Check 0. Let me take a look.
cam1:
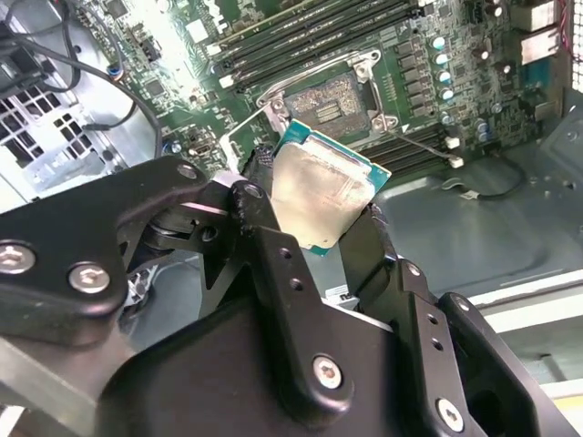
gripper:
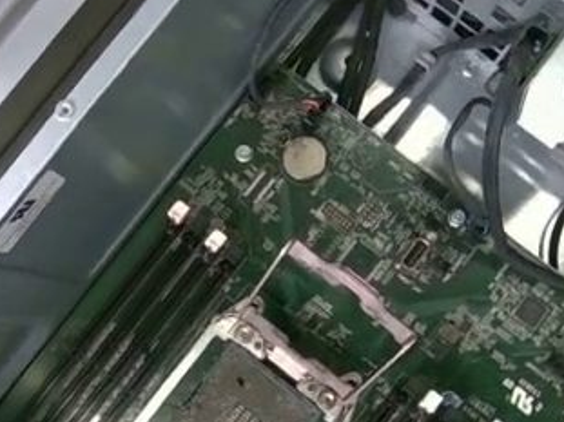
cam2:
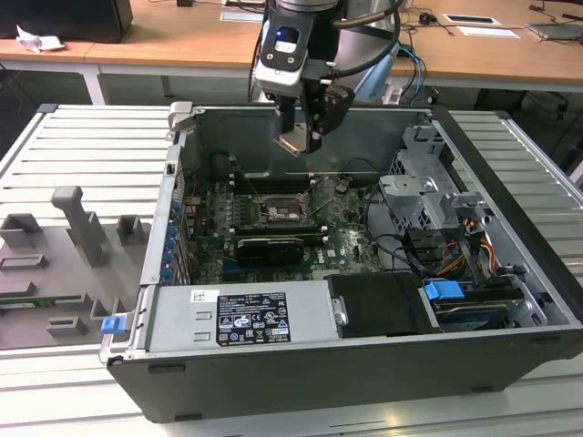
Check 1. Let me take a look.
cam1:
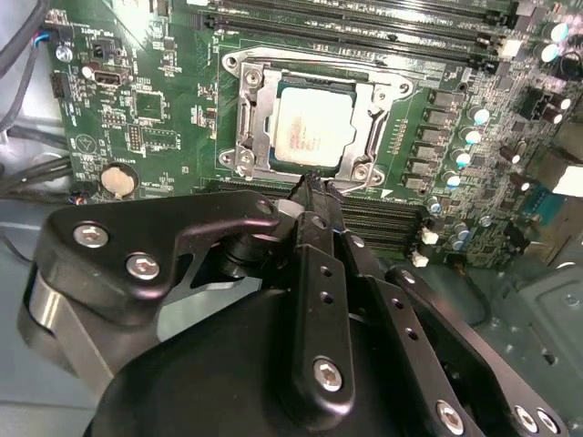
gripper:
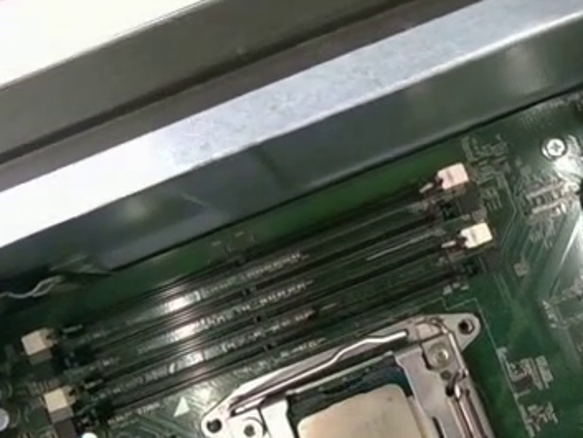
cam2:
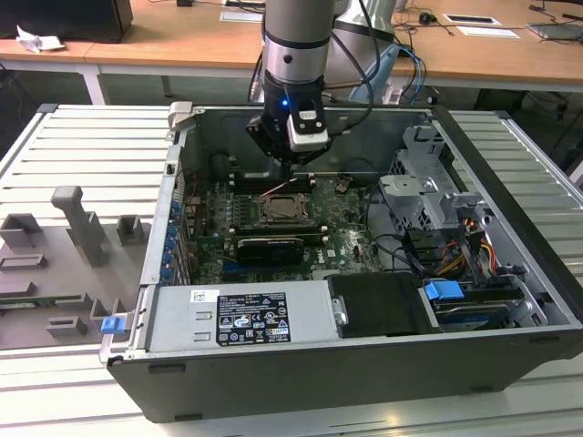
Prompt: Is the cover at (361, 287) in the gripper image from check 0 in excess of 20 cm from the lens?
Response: Yes

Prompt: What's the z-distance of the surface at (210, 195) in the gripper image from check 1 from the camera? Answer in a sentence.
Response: Measured from the camera, the surface at (210, 195) in the gripper image from check 1 is 17.7 cm away.

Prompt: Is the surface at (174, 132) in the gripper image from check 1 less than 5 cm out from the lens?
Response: No

